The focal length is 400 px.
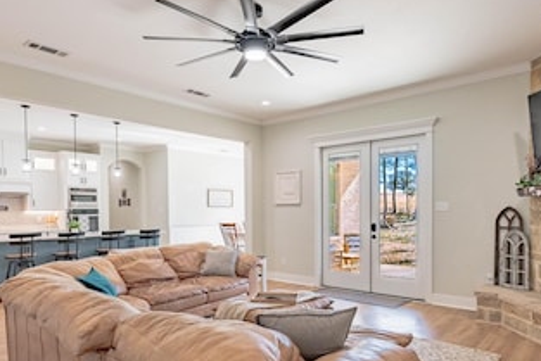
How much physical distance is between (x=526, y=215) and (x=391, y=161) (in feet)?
6.10

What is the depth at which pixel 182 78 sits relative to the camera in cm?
504

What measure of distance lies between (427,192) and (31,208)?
781cm

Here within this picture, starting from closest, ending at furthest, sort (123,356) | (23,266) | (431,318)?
(123,356)
(431,318)
(23,266)

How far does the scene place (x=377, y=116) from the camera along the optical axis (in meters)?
5.77

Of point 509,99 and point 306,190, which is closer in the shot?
point 509,99

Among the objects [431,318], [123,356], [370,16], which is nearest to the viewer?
[123,356]

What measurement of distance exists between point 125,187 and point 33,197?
214 centimetres

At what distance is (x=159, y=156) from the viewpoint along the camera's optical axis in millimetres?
9744

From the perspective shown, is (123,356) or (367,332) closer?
(123,356)

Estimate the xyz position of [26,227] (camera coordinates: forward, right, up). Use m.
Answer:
(8.44, -5.02, -1.04)

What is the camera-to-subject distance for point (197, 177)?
10223 mm

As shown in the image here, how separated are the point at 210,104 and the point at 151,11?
2.77 m

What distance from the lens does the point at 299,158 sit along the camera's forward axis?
21.9 feet

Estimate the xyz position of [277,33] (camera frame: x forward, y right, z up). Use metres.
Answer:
(2.93, 0.06, 1.02)

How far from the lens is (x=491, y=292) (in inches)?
161

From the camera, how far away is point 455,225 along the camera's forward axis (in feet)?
16.1

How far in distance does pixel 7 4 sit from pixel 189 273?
10.0 feet

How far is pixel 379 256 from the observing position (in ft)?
18.5

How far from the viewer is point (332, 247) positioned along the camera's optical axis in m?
6.22

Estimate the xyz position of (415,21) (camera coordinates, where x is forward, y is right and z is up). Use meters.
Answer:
(3.51, 1.27, 1.35)

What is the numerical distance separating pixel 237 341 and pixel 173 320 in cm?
38

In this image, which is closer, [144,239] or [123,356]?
[123,356]
